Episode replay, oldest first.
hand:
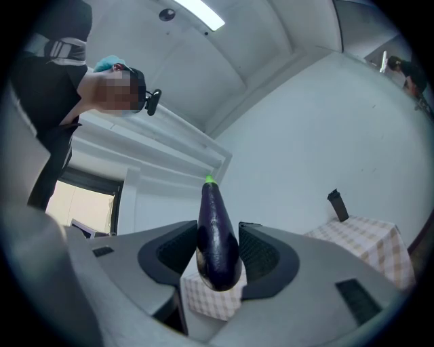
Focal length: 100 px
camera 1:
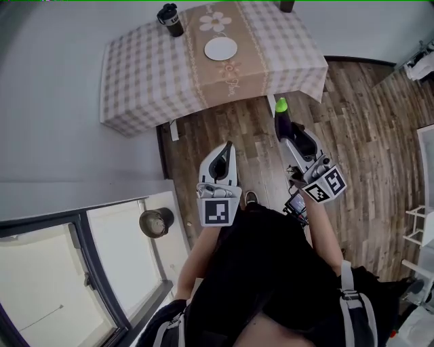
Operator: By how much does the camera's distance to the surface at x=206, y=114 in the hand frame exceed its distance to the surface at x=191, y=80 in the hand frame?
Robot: 25.4 inches
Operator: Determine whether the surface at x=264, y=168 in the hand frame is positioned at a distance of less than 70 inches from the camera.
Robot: yep
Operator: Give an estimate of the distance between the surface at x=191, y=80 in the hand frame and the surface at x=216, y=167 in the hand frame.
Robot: 65.2 inches
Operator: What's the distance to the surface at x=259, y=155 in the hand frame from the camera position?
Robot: 43.3 inches
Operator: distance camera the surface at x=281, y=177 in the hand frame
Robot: 34.8 inches
